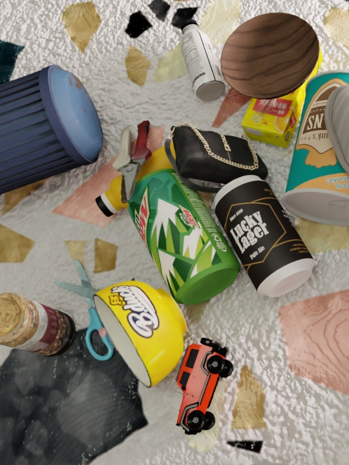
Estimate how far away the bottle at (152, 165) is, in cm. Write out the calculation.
Endpoints: (100, 210), (166, 153)
Actual size ≈ 10.8 cm
Size in the image = √((166 - 100)² + (210 - 153)²) = 87 px
Focal length ≈ 590 px
Distance from the camera = focal length × actual size / size in the image = 590 × 10.8 / 87 = 73.2 cm
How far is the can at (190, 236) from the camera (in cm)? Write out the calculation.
Endpoints: (145, 175), (215, 296)
Actual size ≈ 16.0 cm
Size in the image = √((215 - 145)² + (296 - 175)²) = 140 px
Distance from the camera = focal length × actual size / size in the image = 590 × 16.0 / 140 = 67.4 cm
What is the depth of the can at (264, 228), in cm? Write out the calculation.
Endpoints: (231, 181), (293, 290)
Actual size ≈ 14.1 cm
Size in the image = √((293 - 231)² + (290 - 181)²) = 125 px
Distance from the camera = focal length × actual size / size in the image = 590 × 14.1 / 125 = 66.6 cm
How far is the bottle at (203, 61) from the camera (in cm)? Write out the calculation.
Endpoints: (186, 22), (214, 100)
Actual size ≈ 11.0 cm
Size in the image = √((214 - 186)² + (100 - 22)²) = 83 px
Distance from the camera = focal length × actual size / size in the image = 590 × 11.0 / 83 = 78.2 cm
